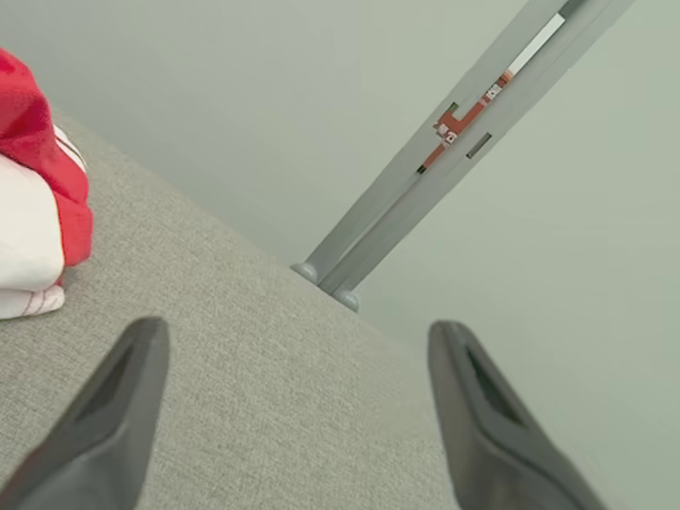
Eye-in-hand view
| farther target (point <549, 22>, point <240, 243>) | Point <549, 22> |
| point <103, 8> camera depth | 672 mm |
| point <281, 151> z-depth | 746 mm |
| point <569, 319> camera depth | 849 mm |
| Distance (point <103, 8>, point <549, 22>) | 470 mm |
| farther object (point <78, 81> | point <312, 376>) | Point <78, 81> |
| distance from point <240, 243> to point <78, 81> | 384 mm |
